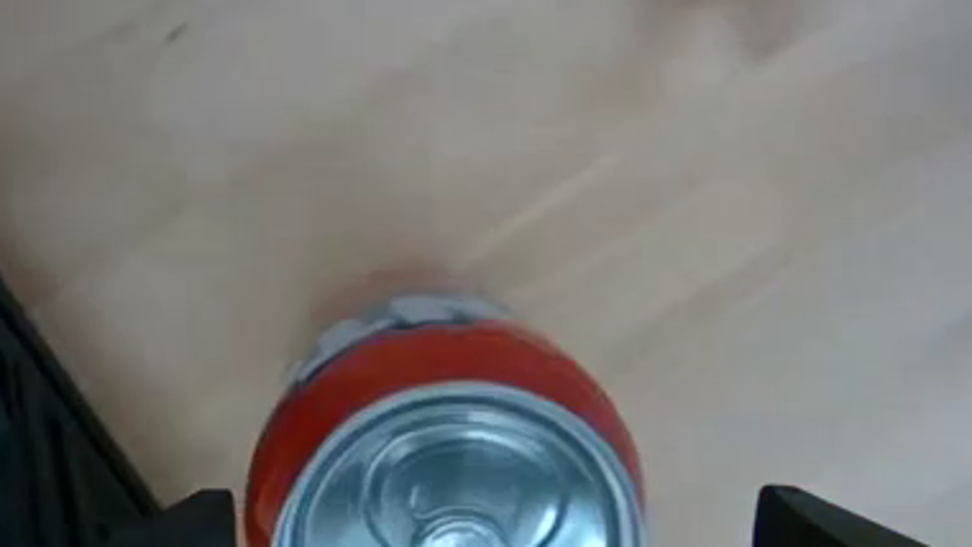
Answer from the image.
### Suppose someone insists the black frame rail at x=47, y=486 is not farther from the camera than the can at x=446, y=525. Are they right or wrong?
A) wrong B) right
A

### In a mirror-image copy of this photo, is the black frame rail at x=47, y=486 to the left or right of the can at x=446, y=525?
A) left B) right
B

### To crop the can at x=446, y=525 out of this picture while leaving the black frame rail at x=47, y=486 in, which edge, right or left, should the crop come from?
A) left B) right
B

